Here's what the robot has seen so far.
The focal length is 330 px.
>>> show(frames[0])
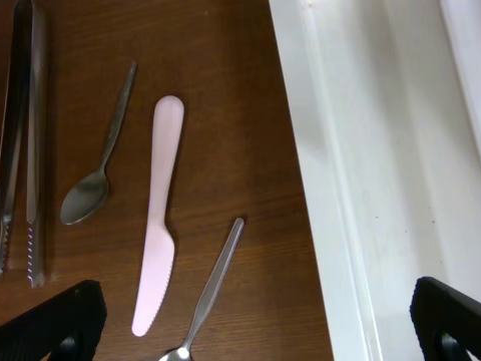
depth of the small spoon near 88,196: 26.1cm.
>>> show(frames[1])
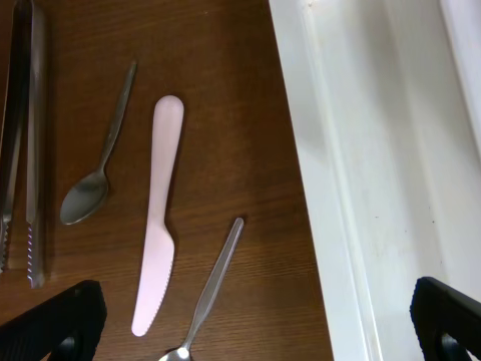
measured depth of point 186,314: 23.3cm.
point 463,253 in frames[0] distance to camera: 19.3cm.
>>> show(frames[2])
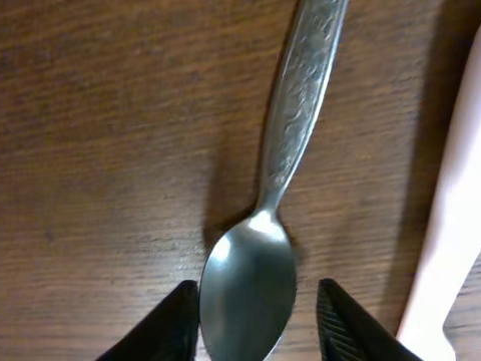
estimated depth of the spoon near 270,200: 9.2cm.
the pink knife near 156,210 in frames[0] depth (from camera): 24.5cm.
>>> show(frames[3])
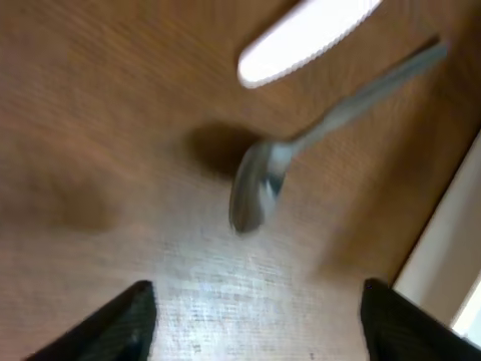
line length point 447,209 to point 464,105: 6.1cm.
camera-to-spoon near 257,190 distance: 10.9cm.
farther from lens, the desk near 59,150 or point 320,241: Point 320,241.
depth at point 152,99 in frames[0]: 25.8cm.
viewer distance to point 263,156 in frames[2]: 8.7cm.
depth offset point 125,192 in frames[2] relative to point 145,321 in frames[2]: 2.9cm.
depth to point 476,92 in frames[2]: 6.8cm.
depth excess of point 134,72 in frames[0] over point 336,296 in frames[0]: 9.9cm.
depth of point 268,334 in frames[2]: 10.1cm.
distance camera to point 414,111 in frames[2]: 7.7cm.
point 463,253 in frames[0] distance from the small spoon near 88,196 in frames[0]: 26.8cm.
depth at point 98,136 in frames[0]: 26.6cm.
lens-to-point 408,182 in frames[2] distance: 8.5cm.
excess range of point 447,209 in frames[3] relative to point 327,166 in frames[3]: 4.1cm.
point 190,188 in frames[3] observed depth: 11.6cm.
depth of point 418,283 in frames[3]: 18.0cm.
